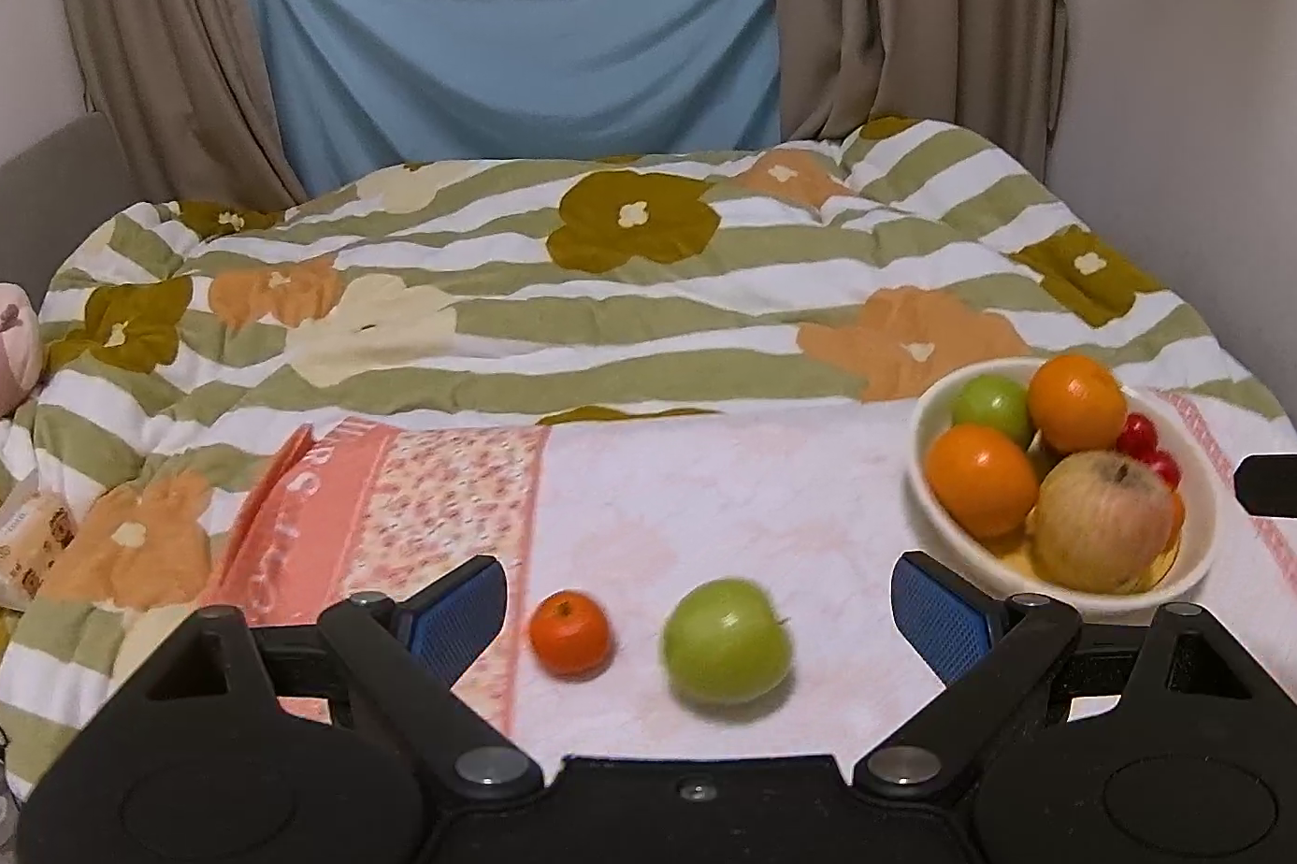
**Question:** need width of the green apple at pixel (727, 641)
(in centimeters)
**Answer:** That'd be about 5.5cm.

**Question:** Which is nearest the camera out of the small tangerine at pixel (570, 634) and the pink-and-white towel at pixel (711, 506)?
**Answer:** The small tangerine, I think.

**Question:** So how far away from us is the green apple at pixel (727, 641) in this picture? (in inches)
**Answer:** Somewhere near 10.6in.

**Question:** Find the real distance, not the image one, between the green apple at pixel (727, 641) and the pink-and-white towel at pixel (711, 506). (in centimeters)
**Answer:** Approximately 12.3cm.

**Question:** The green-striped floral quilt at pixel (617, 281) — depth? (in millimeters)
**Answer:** Approximately 924mm.

